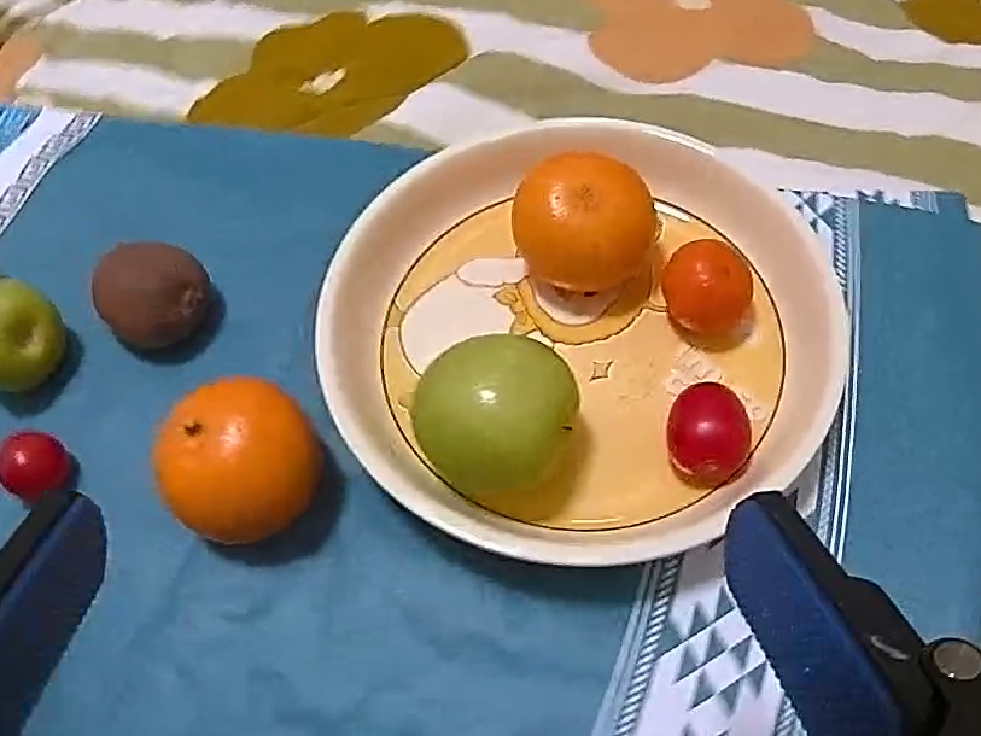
Which is the narrower of the two in the real world, the green apple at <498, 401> or the cream oval bowl at <471, 177>? Answer: The green apple.
Taking the green apple as reference, does the red tomato at <29, 460> lie to the right or left of it in the picture? Answer: Left.
Taking the cream oval bowl at <471, 177> as reference, does the red tomato at <29, 460> lie to the right or left of it in the picture? Answer: Left.
On screen, must the cream oval bowl at <471, 177> move down or up to reach the red tomato at <29, 460>? Answer: Down.
From the camera's point of view, does the cream oval bowl at <471, 177> need to move closer or farther to get to the green apple? Answer: Closer.
